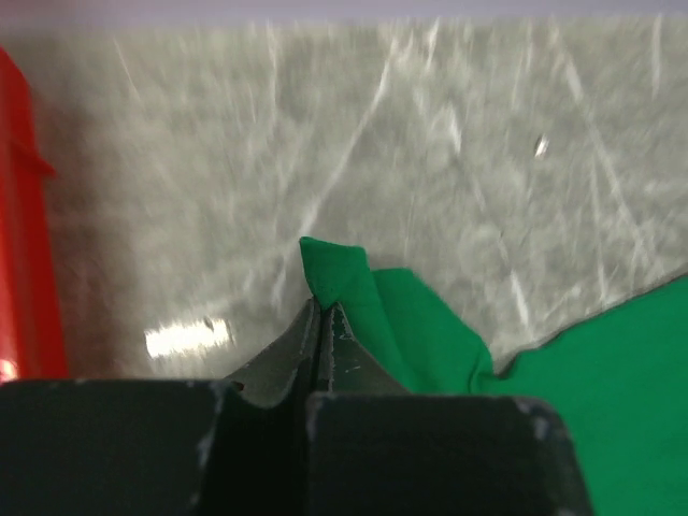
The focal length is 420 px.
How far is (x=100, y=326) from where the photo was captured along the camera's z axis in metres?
0.204

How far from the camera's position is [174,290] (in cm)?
21.3

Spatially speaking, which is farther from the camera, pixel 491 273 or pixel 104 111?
pixel 491 273

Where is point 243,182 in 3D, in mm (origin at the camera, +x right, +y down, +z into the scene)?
(-54, -43, 228)

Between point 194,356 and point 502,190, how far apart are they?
202mm

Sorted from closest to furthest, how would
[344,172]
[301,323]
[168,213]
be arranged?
[301,323] → [168,213] → [344,172]

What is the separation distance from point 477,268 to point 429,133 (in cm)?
8.6

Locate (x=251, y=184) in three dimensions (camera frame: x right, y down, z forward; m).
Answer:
(-0.050, -0.041, 0.229)

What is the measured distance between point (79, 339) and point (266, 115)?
0.150 metres

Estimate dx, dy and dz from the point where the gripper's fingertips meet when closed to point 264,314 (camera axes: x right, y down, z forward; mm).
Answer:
(-35, 10, 71)

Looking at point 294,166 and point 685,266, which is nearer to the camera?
point 294,166

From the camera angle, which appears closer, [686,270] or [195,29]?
[195,29]

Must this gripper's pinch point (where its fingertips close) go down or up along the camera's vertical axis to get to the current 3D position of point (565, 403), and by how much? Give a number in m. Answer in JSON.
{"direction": "down", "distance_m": 0.069}

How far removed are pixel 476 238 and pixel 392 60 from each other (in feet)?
0.393

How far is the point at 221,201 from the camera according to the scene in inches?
8.83

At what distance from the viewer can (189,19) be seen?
0.765 feet

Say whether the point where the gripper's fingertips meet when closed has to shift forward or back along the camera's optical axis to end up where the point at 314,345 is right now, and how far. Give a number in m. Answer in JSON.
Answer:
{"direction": "back", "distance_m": 0.045}

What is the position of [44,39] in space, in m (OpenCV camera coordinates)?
(-0.155, -0.116, 0.217)

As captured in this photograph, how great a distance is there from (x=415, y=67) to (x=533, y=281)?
0.493ft

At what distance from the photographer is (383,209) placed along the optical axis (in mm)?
242

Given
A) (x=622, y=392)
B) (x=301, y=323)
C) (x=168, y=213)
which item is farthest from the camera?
(x=622, y=392)

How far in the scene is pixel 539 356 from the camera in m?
0.249

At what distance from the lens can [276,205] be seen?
0.230 m

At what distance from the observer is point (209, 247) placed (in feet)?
0.720

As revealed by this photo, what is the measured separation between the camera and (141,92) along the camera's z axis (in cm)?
22.3

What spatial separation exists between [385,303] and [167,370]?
119mm

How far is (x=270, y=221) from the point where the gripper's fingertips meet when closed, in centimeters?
9.4
